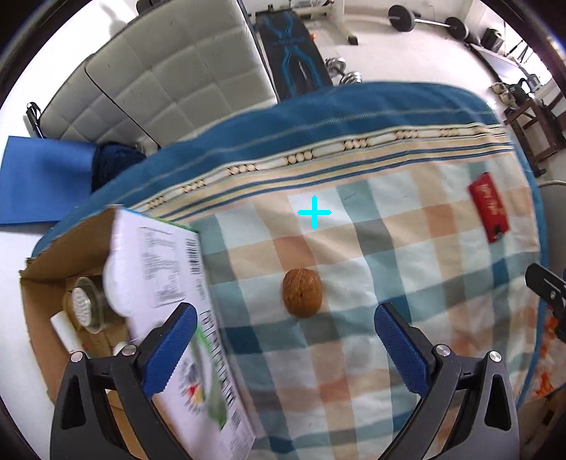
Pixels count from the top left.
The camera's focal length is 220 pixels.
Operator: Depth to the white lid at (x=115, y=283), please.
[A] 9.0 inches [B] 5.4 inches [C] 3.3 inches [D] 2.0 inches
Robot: C
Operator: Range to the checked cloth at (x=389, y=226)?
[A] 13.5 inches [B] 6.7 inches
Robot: B
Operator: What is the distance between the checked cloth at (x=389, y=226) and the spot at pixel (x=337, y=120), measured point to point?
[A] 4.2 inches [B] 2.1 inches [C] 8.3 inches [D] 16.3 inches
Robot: A
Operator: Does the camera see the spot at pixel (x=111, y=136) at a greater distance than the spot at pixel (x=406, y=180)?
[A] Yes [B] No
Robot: A
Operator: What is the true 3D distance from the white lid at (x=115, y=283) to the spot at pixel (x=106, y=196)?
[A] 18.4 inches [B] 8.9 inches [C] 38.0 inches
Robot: B
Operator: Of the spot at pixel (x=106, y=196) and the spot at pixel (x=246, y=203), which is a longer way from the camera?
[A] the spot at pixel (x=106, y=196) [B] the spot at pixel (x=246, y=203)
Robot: A
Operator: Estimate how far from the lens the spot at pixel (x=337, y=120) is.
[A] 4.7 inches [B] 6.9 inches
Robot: B
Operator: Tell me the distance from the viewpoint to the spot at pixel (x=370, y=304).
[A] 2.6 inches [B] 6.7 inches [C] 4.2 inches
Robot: B
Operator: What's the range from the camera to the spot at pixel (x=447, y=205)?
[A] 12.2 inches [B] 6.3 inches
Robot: B
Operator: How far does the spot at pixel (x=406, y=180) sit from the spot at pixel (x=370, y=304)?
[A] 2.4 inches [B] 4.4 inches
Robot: B
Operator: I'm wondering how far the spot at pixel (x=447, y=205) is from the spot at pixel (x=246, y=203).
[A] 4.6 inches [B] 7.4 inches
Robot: B
